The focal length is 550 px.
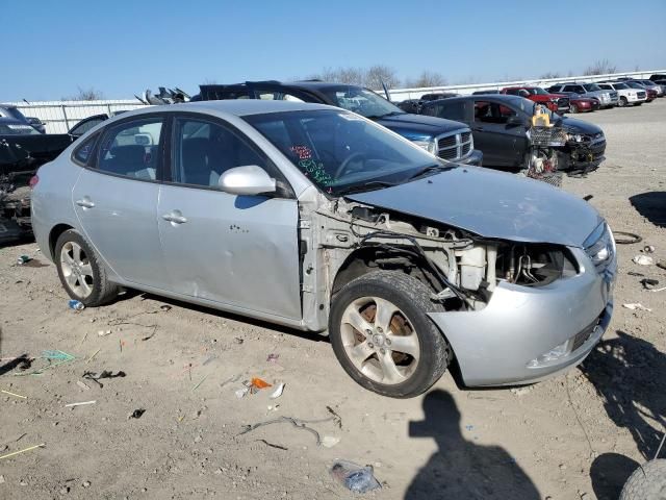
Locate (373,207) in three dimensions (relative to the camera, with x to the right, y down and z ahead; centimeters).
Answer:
(24, -25, 332)

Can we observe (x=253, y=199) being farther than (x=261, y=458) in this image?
Yes

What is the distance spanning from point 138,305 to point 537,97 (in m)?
27.3

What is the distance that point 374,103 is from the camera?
9484 mm

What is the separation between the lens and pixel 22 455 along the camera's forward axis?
3.04 meters

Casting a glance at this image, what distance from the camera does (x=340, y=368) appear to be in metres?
3.79

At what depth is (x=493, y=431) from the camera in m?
3.01

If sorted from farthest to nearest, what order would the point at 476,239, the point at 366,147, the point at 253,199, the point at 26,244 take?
the point at 26,244, the point at 366,147, the point at 253,199, the point at 476,239

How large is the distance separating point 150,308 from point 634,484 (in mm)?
4114

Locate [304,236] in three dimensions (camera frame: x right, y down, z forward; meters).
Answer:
(-0.18, -0.08, 3.42)

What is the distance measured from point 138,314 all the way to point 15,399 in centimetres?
142

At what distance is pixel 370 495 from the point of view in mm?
2586

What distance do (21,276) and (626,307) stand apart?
20.4ft

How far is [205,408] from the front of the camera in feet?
11.2

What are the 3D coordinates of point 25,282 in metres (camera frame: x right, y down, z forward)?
(-3.38, 0.36, 6.04)

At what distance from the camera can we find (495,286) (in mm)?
2902

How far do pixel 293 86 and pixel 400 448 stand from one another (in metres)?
6.96

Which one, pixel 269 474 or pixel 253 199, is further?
pixel 253 199

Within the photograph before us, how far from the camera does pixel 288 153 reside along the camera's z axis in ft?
12.0

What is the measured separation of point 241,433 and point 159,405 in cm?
67

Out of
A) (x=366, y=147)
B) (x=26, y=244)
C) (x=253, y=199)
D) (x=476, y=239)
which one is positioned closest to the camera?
(x=476, y=239)

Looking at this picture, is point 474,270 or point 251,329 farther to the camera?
point 251,329

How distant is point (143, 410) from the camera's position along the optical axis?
3426mm
